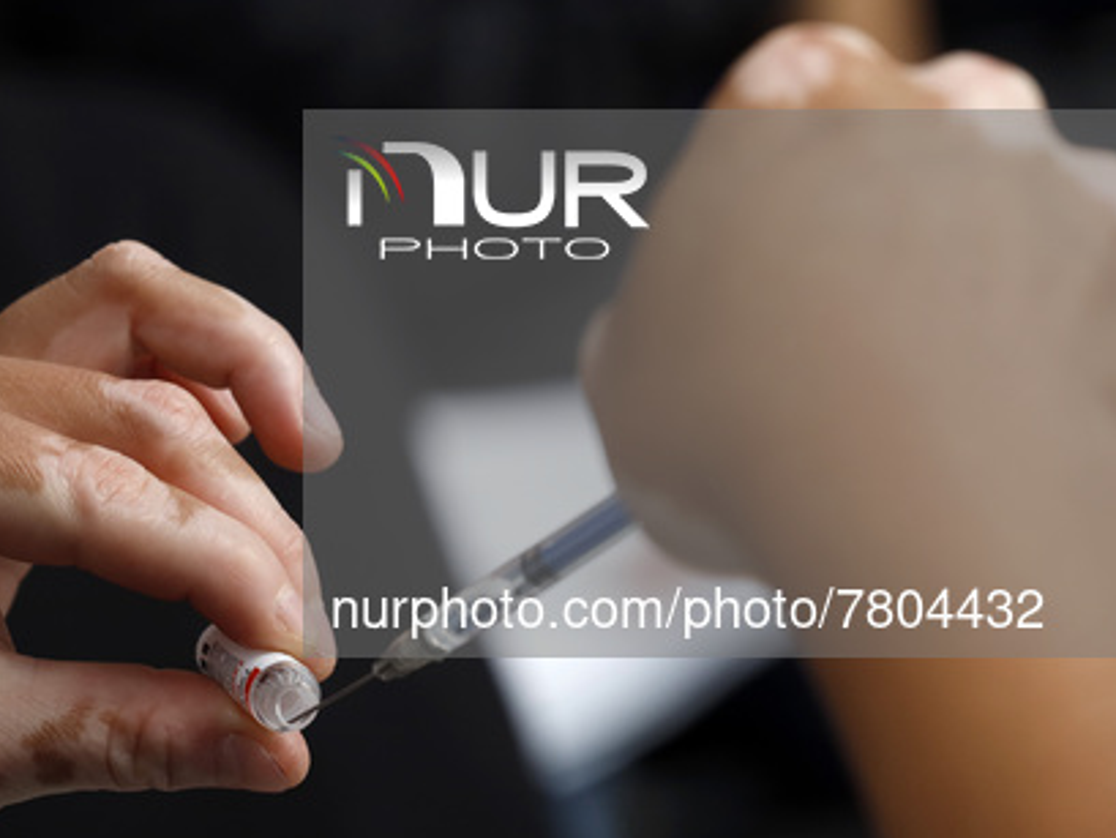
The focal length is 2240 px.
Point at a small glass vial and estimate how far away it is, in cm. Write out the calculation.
Location: (260, 681)
Opposite edges: (197, 642), (312, 716)
Span in pixels = √((312 − 197)² + (716 − 642)²) = 137 px
Actual span ≈ 2.4 cm
Distance = focal length × actual span ÷ span in pixels = 2240 × 2.4 ÷ 137 = 39.2 cm
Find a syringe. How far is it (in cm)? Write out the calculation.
Location: (495, 590)
Opposite edges: (296, 724), (626, 511)
Span in pixels = √((626 − 296)² + (724 − 511)²) = 393 px
Actual span ≈ 7.6 cm
Distance = focal length × actual span ÷ span in pixels = 2240 × 7.6 ÷ 393 = 43.3 cm
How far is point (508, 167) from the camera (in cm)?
44.1
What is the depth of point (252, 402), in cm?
40.9
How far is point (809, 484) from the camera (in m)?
0.424
